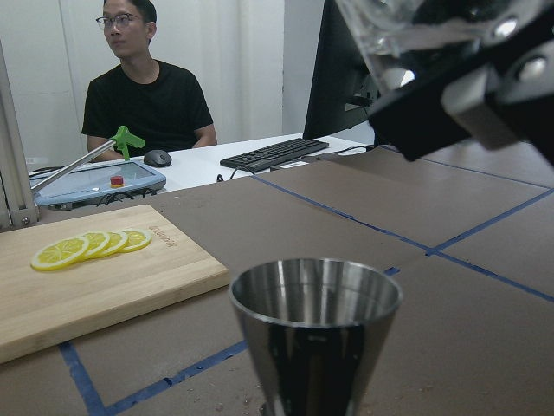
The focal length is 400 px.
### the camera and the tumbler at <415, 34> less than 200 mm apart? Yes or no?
yes

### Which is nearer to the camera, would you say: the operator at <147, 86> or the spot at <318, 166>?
the spot at <318, 166>

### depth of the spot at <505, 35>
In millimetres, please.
81 mm

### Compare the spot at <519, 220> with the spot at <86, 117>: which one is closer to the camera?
the spot at <519, 220>

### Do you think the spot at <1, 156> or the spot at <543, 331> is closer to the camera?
the spot at <543, 331>

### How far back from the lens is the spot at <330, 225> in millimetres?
570 mm

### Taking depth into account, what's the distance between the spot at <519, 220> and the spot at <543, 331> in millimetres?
286 mm

